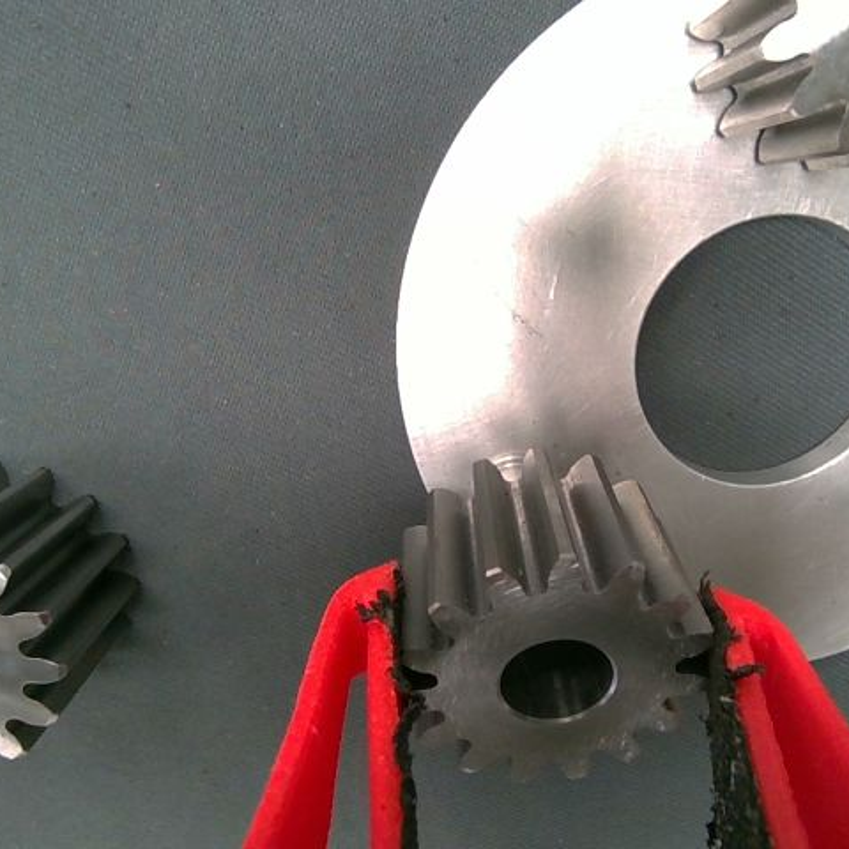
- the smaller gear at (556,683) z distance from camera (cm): 9.3
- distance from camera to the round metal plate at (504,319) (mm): 126
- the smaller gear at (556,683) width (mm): 38
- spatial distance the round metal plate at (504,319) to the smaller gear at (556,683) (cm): 6.4
